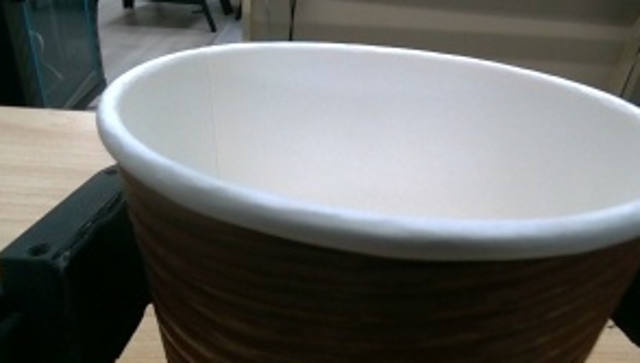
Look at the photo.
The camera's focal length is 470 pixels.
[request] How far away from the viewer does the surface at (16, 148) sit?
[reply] 11.9 inches
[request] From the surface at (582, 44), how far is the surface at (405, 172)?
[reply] 60.7 inches
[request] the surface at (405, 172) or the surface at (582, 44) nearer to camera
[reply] the surface at (405, 172)
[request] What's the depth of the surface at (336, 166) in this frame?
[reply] 4.7 inches
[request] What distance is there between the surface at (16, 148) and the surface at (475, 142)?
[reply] 11.8 inches
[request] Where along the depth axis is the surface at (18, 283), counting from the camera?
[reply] 2.5 inches
